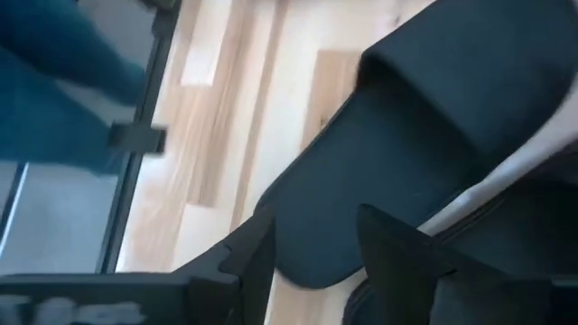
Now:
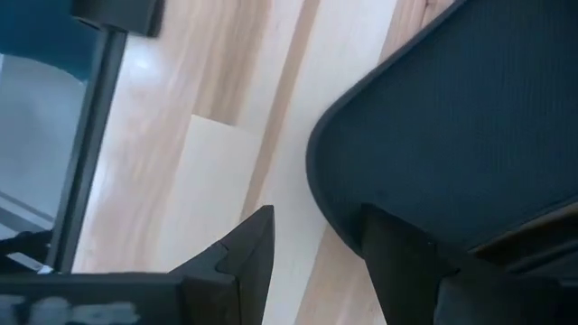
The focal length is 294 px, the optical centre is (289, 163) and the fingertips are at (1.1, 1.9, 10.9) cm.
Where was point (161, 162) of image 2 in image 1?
[166, 237]
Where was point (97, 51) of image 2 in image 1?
[122, 168]
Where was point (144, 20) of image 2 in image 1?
[154, 145]
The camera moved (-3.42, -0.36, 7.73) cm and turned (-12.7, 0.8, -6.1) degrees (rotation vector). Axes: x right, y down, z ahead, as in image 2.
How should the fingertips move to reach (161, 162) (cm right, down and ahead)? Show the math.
Same point in image 1: (166, 237)
Lens distortion: small
With the camera's turn undone = (166, 237) rotated by (12.7, -0.8, 6.1) degrees = (161, 157)
Parallax in y = 157 - 162 = -5 px, too small to triangulate
Depth by eye ≈ 15.8 cm
Right of the camera = (x - centre x) · depth / focal length = (161 - 289) · 15.8 / 294 = -6.9 cm
Down from the camera = (y - centre y) · depth / focal length = (162 - 163) · 15.8 / 294 = -0.1 cm
Offset = (right, down, depth) - fingertips = (-6.9, -0.1, 15.8) - (1.1, 1.9, 10.9) = (-8.0, -2.0, 4.9) cm
Would closing now pinch that exact spot? no
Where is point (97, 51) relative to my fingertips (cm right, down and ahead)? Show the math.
Same point in image 1: (122, 168)
Lens distortion: small
With the camera's turn undone = (122, 168) rotated by (12.7, -0.8, 6.1) degrees = (116, 83)
Parallax in y = 83 - 51 = 32 px
Pixels from centre = 83 - 163 = -80 px
Depth = (focal length · move down - pixels from centre · move ahead) / parallax = (294 · (-0.36) - (-80) · 7.73) / 32 = (-105.84 - (-618.4)) / 32 = 512.56 / 32 = 16.0 cm
Right of the camera ≈ -10.6 cm
Down from the camera ≈ -6.2 cm
Offset = (right, down, depth) - fingertips = (-10.6, -6.2, 16.0) - (1.1, 1.9, 10.9) = (-11.7, -8.1, 5.1) cm
Would closing now pinch that exact spot? no
